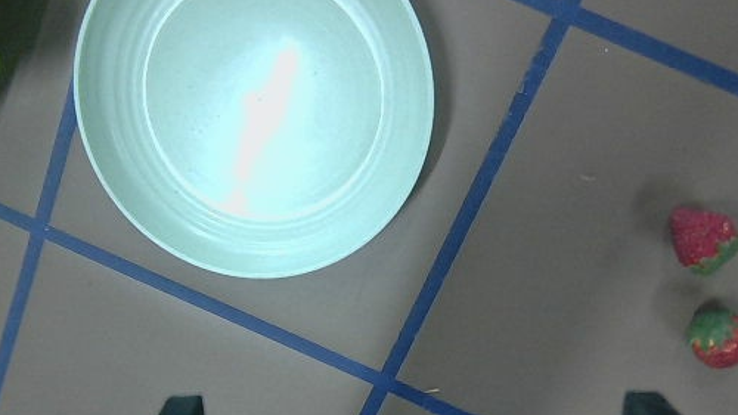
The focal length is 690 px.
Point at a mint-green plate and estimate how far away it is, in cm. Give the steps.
Location: (253, 68)
Endpoints: (86, 145), (421, 33)
Apparent size = sqrt((421 - 86)**2 + (145 - 33)**2) = 353 px
Physical size ~ 19.4 cm
Distance = focal length * physical size / apparent size = 690 * 19.4 / 353 = 37.9 cm
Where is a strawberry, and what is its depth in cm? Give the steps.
Location: (706, 237)
Endpoints: (706, 211), (706, 273)
Apparent size = 273 - 211 = 62 px
Physical size ~ 3.2 cm
Distance = focal length * physical size / apparent size = 690 * 3.2 / 62 = 35.6 cm
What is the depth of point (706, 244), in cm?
35.1
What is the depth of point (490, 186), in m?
0.386
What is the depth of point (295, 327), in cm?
42.6
